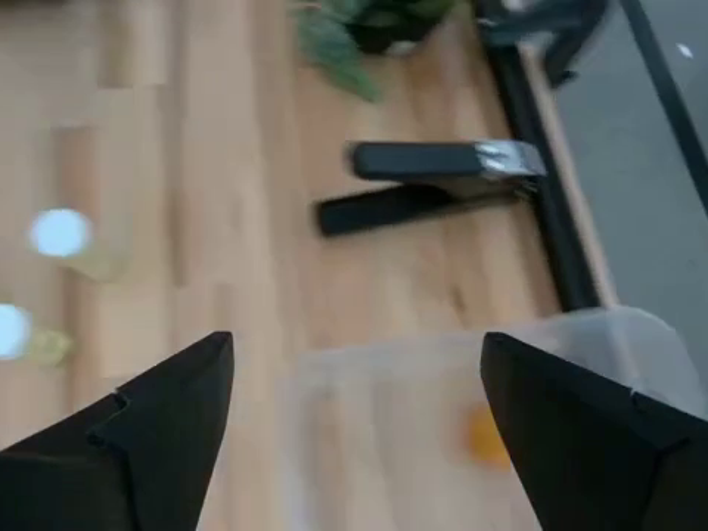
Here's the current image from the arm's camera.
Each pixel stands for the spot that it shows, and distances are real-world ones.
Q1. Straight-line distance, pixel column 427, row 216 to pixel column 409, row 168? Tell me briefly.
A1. 0.073 meters or so.

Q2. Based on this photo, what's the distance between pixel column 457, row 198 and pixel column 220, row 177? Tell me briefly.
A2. Best guess: 0.160 meters.

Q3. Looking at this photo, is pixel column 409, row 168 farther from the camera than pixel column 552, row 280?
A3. No

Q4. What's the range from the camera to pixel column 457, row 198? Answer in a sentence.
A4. It's roughly 0.315 meters from the lens.

